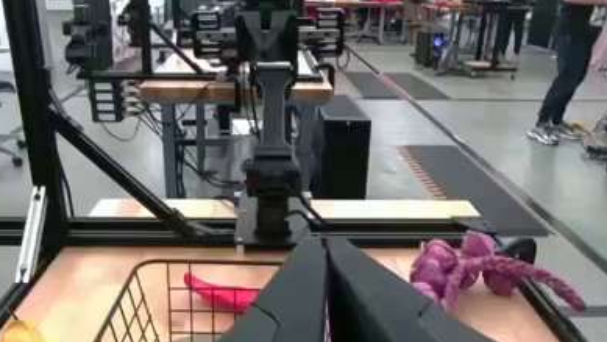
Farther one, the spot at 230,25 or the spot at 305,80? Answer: The spot at 305,80
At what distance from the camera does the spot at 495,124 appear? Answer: Approx. 4.98m
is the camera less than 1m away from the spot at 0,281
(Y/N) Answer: N
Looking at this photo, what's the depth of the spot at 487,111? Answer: Approx. 5.31m
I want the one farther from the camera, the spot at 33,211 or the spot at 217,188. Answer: The spot at 217,188
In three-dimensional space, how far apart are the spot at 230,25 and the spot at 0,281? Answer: Approx. 1.93m
